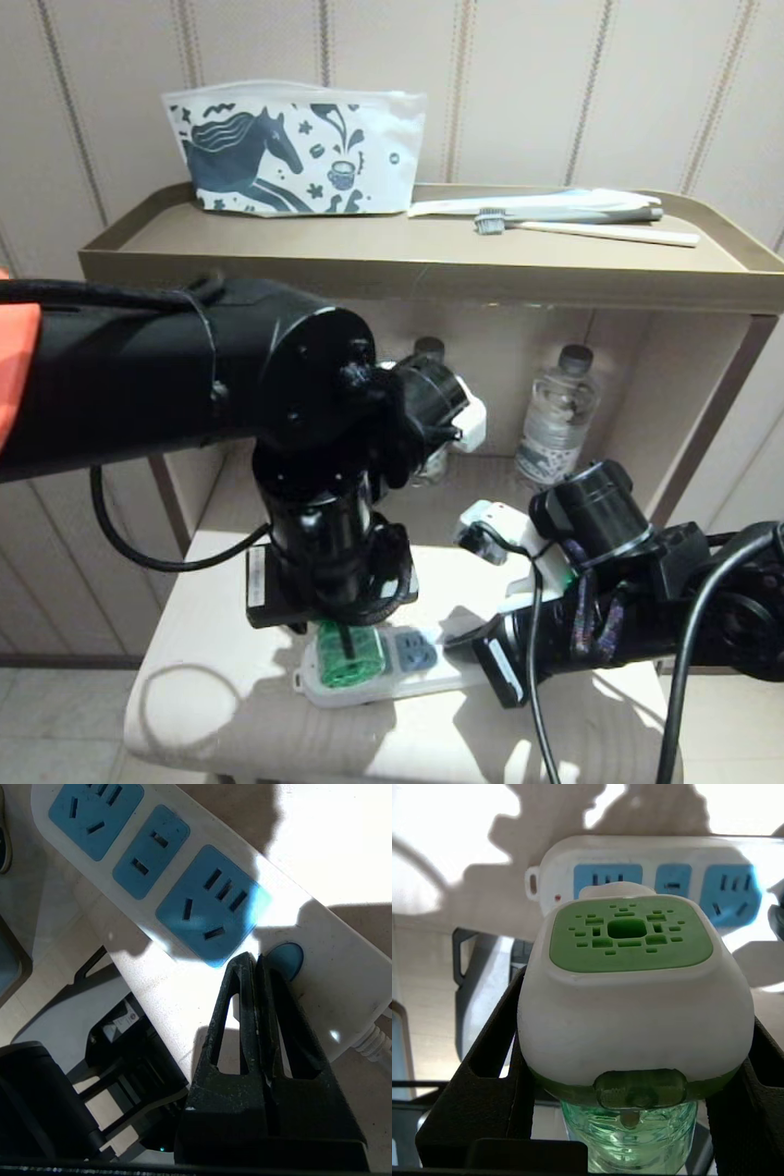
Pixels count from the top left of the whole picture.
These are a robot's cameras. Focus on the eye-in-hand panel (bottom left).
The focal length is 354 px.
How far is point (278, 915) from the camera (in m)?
0.131
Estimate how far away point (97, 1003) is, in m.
0.791
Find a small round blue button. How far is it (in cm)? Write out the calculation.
Position in the image: (286, 958)
Edges: (276, 947), (299, 970)
Span in the image = sqrt((299 - 276)^2 + (970 - 947)^2) = 33 px
Real span: about 1.2 cm
Depth = focal length * real span / span in the image = 354 * 1.2 / 33 = 12.9 cm
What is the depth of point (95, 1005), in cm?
79.3
